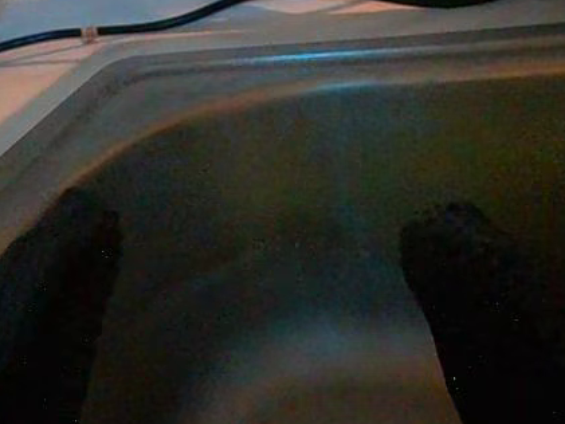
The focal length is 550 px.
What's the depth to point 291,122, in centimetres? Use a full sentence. Point 291,122 appears at a camera distance of 24.7 centimetres.
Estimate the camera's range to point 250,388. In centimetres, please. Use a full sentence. Looking through the camera, point 250,388 is about 29.7 centimetres away.
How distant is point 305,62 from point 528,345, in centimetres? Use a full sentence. A string stretched from point 528,345 to point 305,62 would measure 20.8 centimetres.
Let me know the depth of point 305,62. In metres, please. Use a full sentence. The depth of point 305,62 is 0.258 metres.
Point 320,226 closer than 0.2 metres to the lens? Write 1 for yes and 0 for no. 0
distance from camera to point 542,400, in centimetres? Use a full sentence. The estimated depth of point 542,400 from the camera is 7.0 centimetres.
